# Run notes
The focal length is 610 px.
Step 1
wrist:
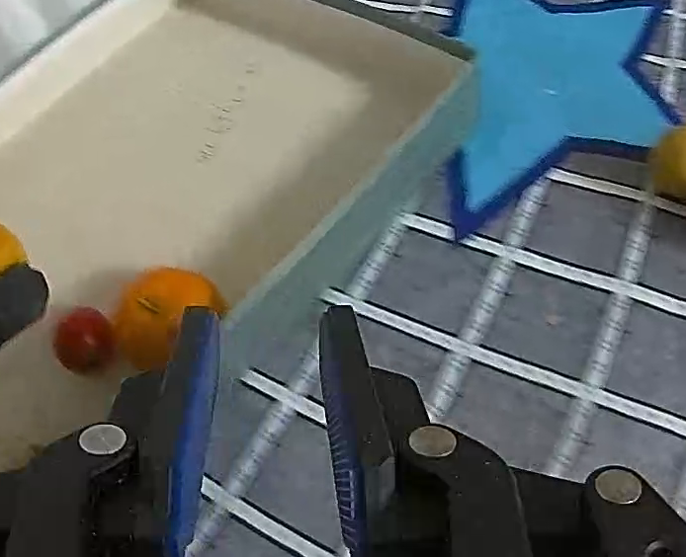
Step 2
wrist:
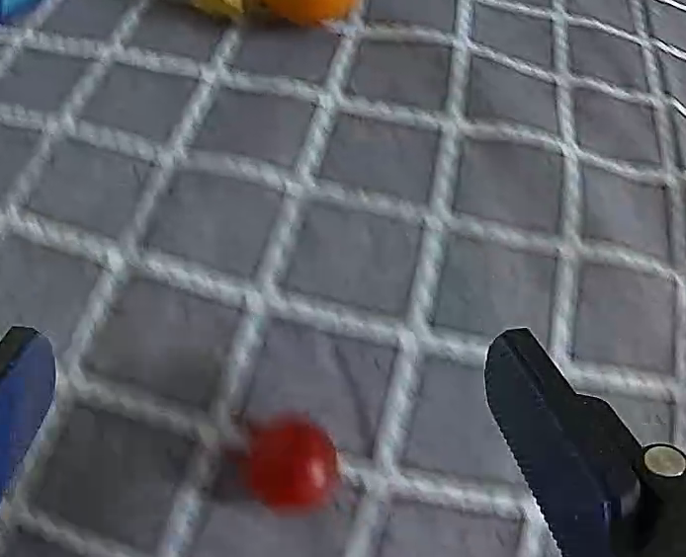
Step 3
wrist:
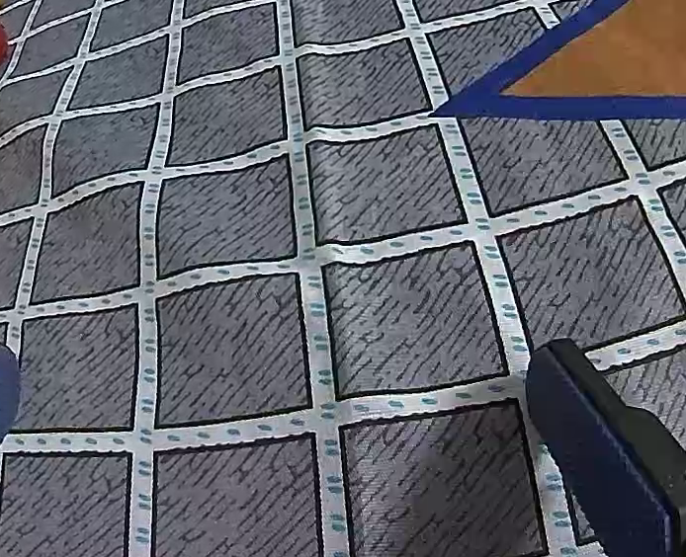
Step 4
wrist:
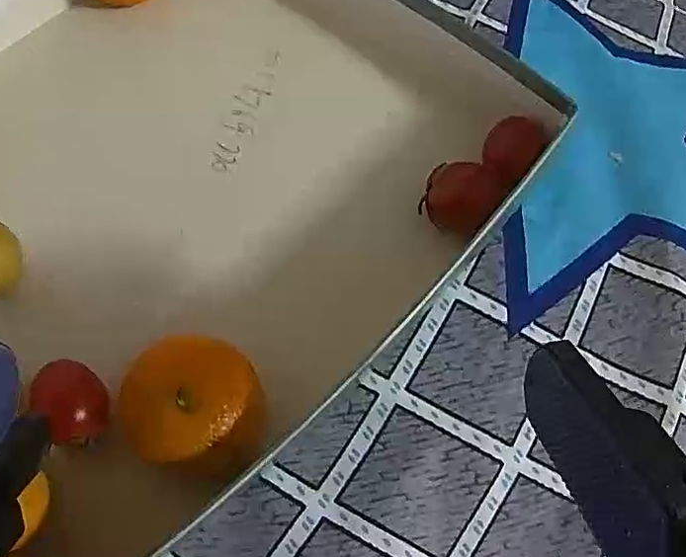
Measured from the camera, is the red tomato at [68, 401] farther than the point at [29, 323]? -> No.
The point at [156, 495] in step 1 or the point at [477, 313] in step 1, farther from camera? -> point at [477, 313] in step 1
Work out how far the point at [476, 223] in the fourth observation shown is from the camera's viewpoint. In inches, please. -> 7.3
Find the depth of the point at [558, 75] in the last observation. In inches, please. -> 9.0
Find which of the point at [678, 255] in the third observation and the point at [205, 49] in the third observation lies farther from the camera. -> point at [205, 49] in the third observation
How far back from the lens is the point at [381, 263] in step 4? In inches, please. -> 7.5
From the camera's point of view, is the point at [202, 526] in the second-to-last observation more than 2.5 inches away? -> Yes.
